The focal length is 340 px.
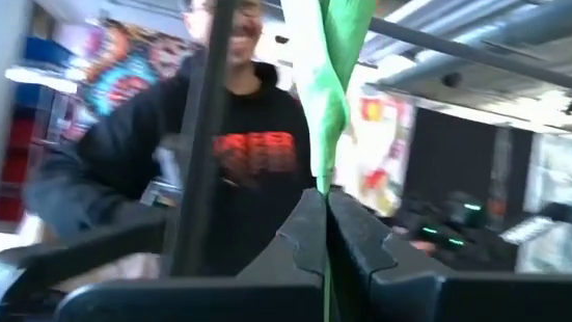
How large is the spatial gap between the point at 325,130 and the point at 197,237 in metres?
0.14

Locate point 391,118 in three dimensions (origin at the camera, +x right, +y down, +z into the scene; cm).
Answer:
(66.9, -26.7, 210.3)

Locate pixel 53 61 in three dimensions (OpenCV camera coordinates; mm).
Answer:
(-1664, -711, 2392)

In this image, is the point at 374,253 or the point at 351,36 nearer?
the point at 374,253

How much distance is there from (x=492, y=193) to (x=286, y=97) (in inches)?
88.31

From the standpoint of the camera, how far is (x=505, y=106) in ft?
10.76

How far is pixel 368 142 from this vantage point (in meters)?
2.08

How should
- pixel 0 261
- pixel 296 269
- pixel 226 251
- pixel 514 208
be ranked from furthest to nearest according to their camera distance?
pixel 514 208, pixel 226 251, pixel 0 261, pixel 296 269

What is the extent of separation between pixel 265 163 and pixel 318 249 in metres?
0.67

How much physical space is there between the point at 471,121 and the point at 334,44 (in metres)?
2.61

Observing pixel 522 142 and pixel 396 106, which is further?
pixel 522 142

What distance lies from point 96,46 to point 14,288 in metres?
1.43

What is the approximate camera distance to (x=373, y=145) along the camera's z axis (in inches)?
82.15

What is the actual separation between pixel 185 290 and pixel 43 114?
3.10 metres

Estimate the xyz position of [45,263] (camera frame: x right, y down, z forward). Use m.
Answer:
(-0.178, 0.075, 0.251)

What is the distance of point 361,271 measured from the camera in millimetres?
65

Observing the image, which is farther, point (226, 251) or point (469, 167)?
point (469, 167)

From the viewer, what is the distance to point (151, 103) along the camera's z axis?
0.71 meters

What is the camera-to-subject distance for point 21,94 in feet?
8.19

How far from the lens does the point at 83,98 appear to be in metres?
1.41

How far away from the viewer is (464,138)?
2.34m

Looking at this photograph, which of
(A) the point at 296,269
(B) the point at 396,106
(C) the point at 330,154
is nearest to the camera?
(A) the point at 296,269

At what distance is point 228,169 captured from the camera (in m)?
0.72
